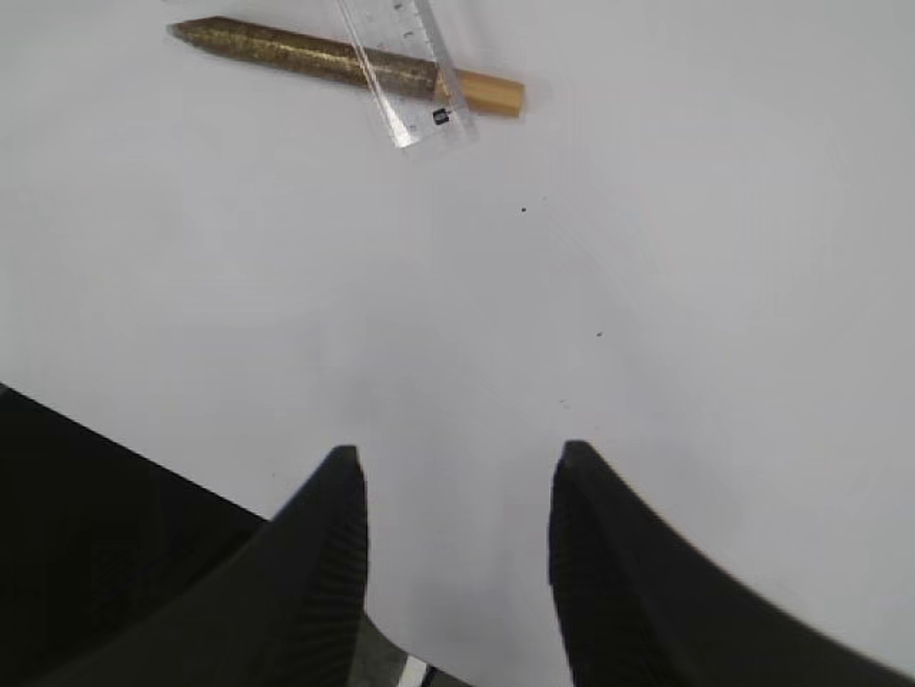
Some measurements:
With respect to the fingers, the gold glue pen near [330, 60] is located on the left.
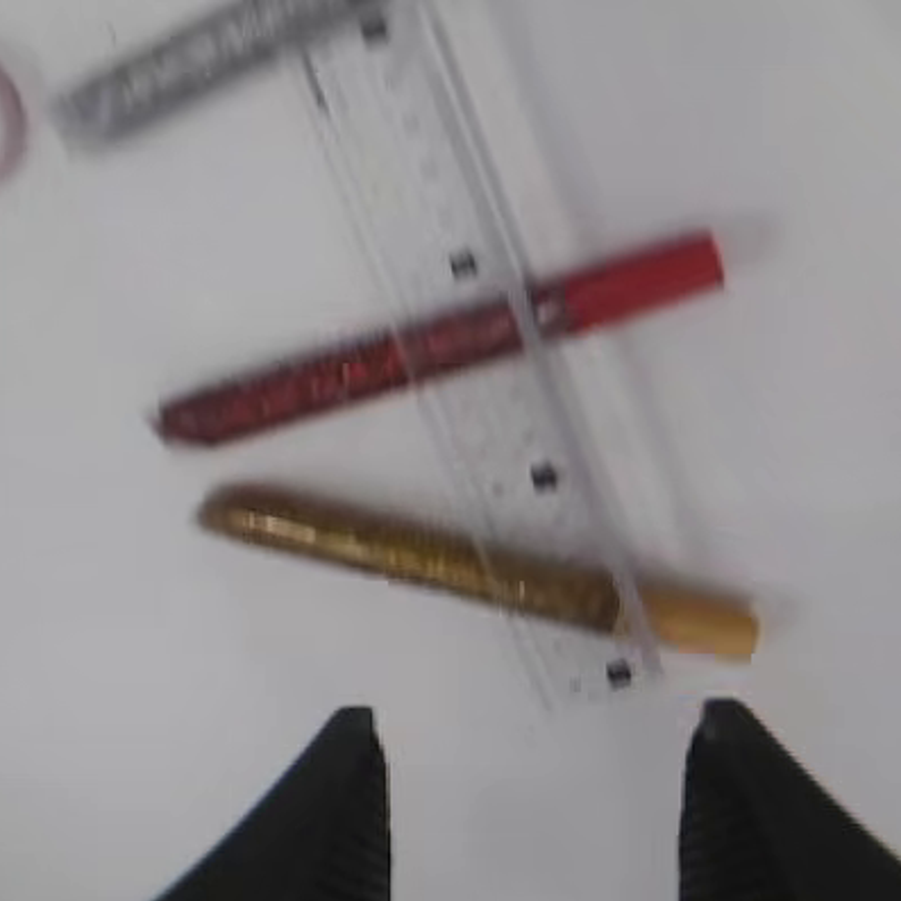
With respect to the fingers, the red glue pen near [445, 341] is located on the left.
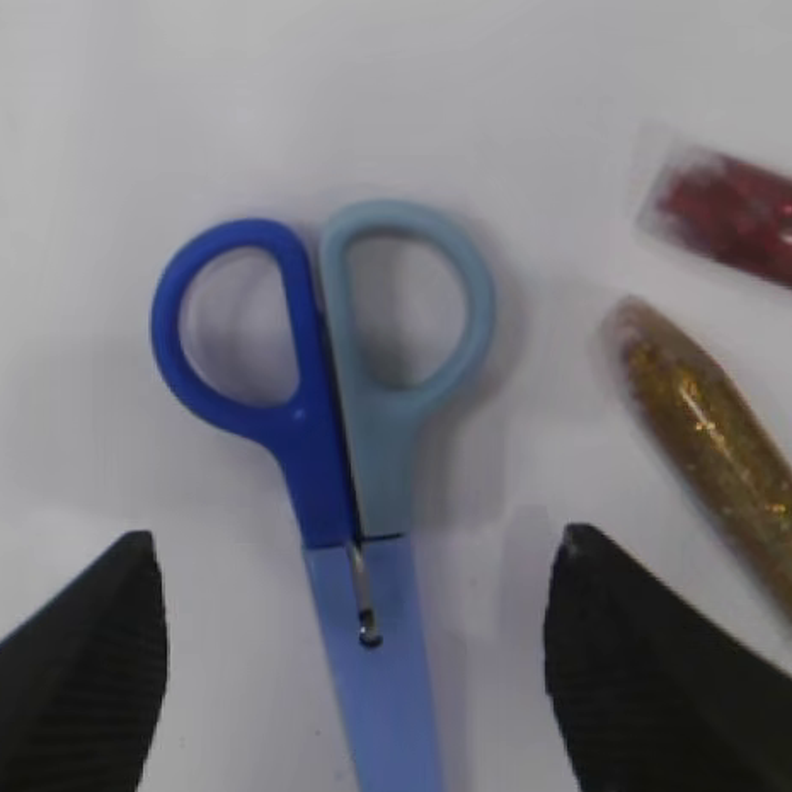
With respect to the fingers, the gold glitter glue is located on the right.
